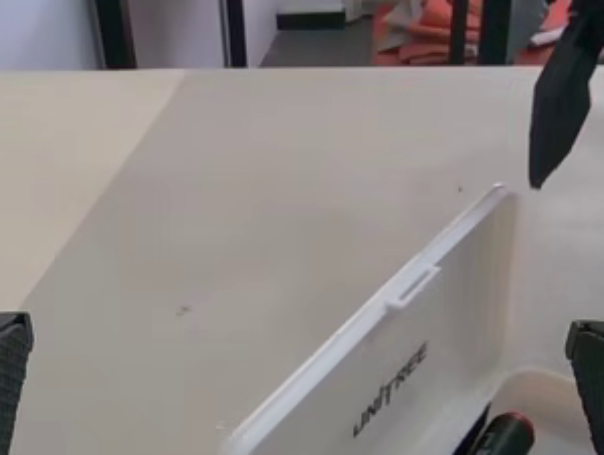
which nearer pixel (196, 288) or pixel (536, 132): Pixel (536, 132)
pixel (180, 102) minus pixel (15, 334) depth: 0.635 m
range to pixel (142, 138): 0.655 m
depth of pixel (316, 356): 0.211 m
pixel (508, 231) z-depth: 0.316 m
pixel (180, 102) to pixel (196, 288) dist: 0.322 m
